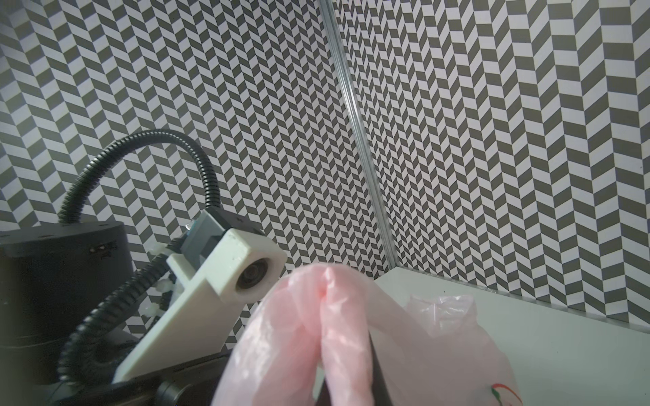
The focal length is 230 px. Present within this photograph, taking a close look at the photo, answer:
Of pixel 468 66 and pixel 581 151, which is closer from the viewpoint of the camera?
pixel 581 151

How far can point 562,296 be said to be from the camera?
16.68 inches

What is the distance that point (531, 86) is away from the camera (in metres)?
0.369

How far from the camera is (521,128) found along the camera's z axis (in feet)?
1.307

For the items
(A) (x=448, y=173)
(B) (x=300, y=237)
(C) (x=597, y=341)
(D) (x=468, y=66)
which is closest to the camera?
(C) (x=597, y=341)

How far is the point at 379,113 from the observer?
0.674 m

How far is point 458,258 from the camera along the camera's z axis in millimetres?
601

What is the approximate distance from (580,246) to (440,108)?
348mm

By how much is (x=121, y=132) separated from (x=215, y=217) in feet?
1.883

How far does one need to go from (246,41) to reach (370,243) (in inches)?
25.89

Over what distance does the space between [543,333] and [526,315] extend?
45mm

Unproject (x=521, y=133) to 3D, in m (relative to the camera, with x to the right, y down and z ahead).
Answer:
(0.313, -0.130, 0.401)

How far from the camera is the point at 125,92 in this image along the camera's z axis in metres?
0.491

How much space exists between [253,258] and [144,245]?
21.90 inches

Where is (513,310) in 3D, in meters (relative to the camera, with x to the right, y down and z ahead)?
(0.320, 0.177, 0.430)

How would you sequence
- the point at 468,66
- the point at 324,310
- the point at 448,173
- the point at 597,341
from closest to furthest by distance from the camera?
the point at 324,310 → the point at 597,341 → the point at 468,66 → the point at 448,173

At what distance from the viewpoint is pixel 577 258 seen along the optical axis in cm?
39.0

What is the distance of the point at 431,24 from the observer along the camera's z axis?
46.4cm

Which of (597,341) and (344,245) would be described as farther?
(344,245)

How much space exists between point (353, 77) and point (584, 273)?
70.1 centimetres

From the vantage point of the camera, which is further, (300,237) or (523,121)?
(300,237)

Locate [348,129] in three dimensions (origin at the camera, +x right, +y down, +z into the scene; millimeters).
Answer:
(17, -251, 751)

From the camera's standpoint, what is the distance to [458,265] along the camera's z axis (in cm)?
60.8
